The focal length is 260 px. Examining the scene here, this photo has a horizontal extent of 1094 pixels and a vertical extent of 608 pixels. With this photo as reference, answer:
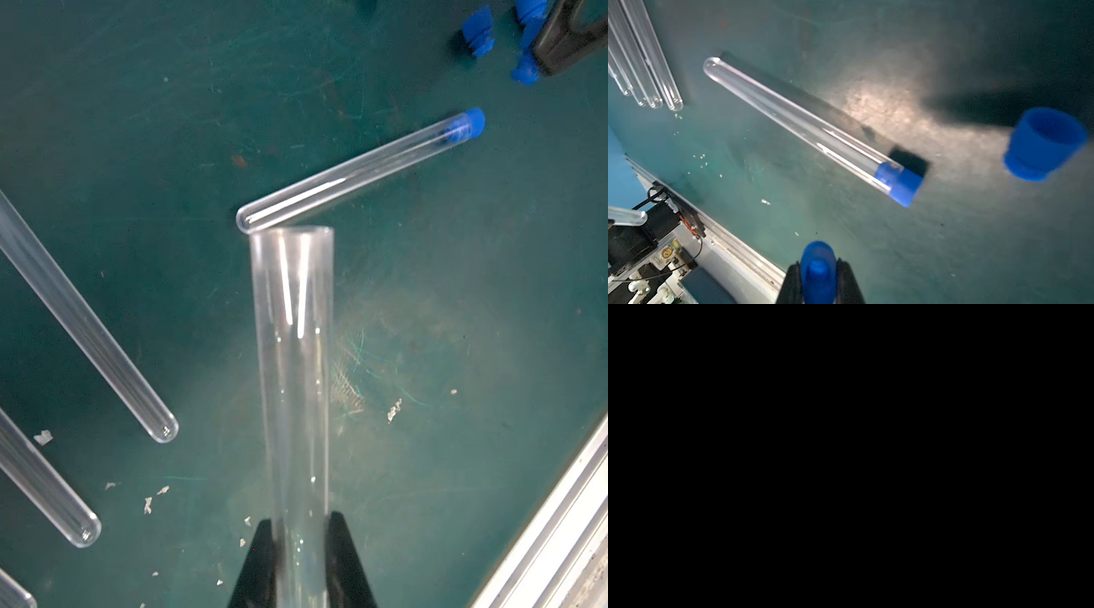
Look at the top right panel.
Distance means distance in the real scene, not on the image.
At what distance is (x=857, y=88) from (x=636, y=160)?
68.1 centimetres

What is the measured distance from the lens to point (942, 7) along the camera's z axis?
9.2 cm

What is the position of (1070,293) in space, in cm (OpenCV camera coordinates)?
(9.1, 5.6, 12.8)

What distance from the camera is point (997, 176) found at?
0.116 m

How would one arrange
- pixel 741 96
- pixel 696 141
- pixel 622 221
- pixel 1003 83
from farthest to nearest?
pixel 696 141, pixel 622 221, pixel 741 96, pixel 1003 83

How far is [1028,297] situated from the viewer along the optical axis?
0.462 ft

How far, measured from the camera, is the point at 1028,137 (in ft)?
0.286

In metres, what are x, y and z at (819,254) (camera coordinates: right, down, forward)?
(-0.011, 0.032, 0.089)

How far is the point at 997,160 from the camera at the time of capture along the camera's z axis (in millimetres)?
112

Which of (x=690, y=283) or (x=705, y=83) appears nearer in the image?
(x=705, y=83)

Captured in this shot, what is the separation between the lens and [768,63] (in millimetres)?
149

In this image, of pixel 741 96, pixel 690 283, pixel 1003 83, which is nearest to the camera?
pixel 1003 83

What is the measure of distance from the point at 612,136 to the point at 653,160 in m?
0.287

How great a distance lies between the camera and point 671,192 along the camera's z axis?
499 mm

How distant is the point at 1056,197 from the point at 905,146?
2.24 inches

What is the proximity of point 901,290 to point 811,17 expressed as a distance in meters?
0.181

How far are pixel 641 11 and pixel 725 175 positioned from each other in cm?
16.9

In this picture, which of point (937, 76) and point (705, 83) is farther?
point (705, 83)

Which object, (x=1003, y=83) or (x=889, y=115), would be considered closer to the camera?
(x=1003, y=83)

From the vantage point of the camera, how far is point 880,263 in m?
0.197

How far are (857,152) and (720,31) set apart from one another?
0.119 meters

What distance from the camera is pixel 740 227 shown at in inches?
13.64

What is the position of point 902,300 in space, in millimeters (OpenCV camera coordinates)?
(36, 102, 206)
